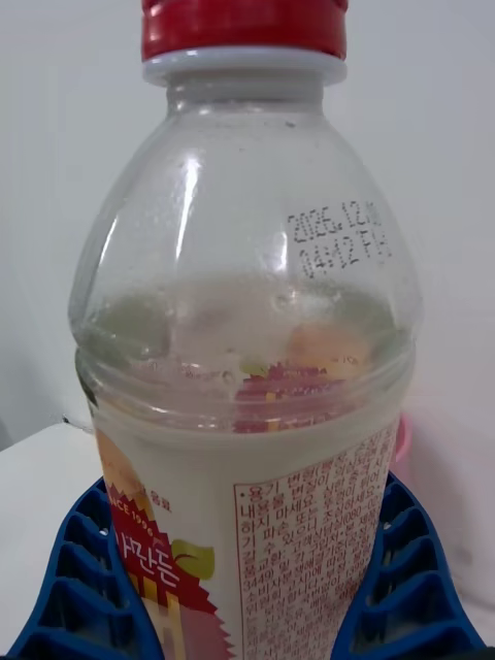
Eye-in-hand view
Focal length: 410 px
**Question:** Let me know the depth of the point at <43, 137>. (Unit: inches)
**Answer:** Close to 23.6 inches.

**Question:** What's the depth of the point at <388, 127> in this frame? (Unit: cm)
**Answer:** 30.2 centimetres.

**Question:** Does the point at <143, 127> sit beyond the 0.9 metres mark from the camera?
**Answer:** No.

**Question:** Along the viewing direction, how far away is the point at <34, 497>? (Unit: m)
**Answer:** Depth: 0.696 metres.

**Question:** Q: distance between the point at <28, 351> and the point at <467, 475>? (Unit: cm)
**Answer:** Best guess: 91.3 centimetres.

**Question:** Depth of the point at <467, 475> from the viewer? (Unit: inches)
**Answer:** The depth is 13.9 inches.

